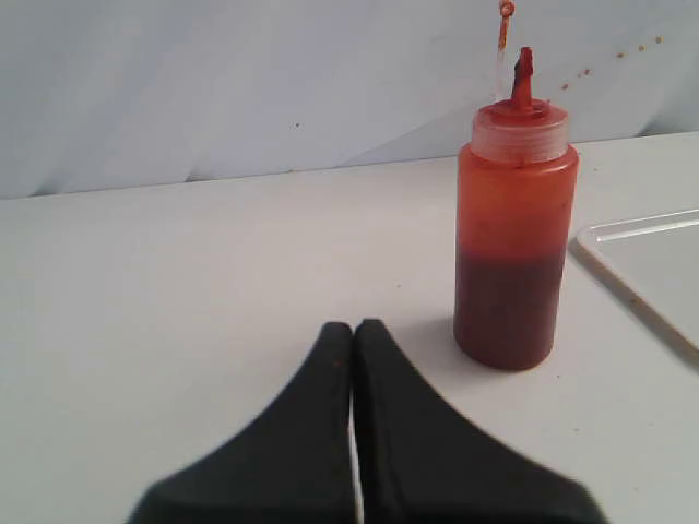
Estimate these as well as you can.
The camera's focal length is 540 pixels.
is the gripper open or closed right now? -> looks closed
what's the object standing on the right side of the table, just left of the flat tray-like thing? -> it's a clear squeeze bottle with dark red liquid in it and a red nozzle.
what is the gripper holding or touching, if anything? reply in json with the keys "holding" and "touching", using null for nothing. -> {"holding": null, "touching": null}
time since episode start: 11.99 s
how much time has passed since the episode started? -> 11.99 s
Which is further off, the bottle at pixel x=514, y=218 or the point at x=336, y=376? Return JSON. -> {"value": "bottle at pixel x=514, y=218"}
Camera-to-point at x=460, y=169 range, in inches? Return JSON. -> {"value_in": 12.8}
